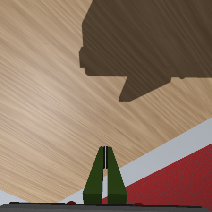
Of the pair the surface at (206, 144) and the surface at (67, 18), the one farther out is the surface at (206, 144).
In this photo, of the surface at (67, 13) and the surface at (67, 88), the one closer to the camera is the surface at (67, 13).
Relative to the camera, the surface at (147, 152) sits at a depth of 0.20 m.
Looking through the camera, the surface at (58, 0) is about 0.11 m away.
